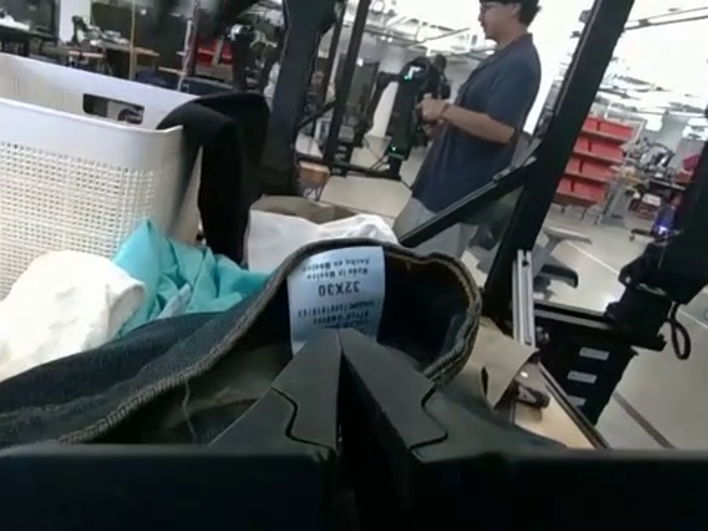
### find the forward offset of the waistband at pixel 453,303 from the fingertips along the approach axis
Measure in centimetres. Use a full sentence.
Along the gripper's pointing direction, the waistband at pixel 453,303 lies ahead of the fingertips by 5.1 cm.

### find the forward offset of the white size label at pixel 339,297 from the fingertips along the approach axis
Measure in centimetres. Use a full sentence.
Along the gripper's pointing direction, the white size label at pixel 339,297 lies ahead of the fingertips by 4.2 cm.

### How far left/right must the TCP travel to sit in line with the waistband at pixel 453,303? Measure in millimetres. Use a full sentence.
For the fingers to line up with the waistband at pixel 453,303, the hand should shift 42 mm right.

